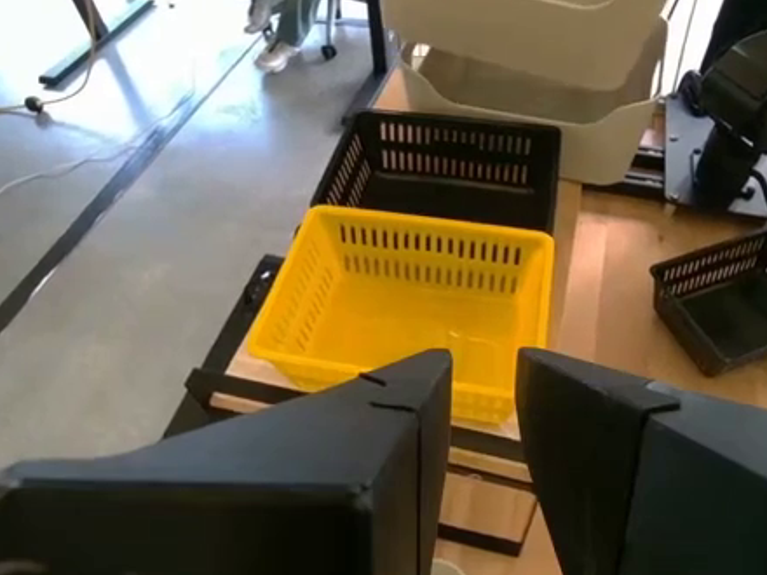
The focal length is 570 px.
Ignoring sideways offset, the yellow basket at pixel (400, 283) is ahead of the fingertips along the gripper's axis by 27 cm.
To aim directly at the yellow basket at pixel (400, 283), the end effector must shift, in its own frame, down.
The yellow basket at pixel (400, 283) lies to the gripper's left.
